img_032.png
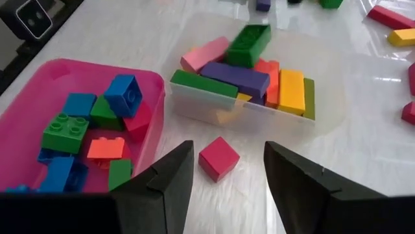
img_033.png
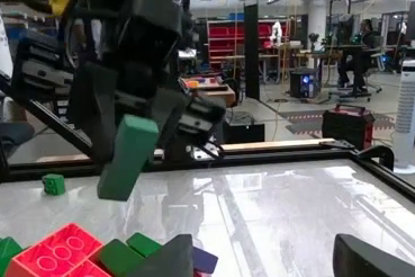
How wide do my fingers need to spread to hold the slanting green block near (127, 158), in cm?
2.4 cm.
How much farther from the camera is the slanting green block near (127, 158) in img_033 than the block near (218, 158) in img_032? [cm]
5.3 cm.
